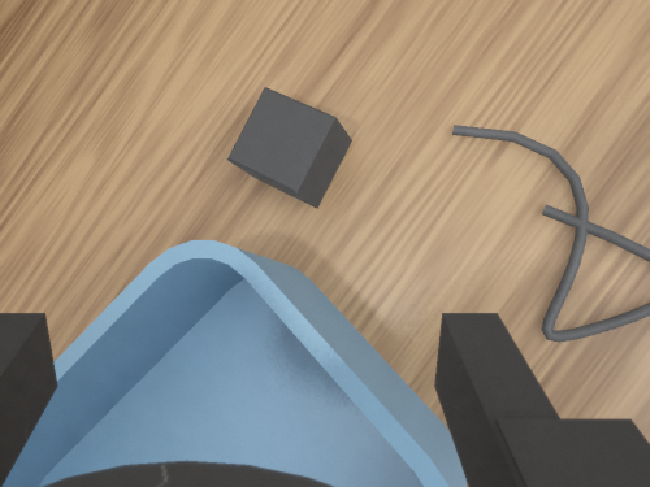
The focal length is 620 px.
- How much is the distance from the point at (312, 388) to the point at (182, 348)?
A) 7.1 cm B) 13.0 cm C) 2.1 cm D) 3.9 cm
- A
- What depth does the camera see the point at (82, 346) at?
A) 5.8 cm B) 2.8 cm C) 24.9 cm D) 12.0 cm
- C
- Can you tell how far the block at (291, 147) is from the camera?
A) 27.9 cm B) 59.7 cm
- A
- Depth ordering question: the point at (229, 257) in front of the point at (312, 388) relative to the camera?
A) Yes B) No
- A
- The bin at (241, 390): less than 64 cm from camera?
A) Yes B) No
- A
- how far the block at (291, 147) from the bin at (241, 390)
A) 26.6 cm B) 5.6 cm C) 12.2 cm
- C
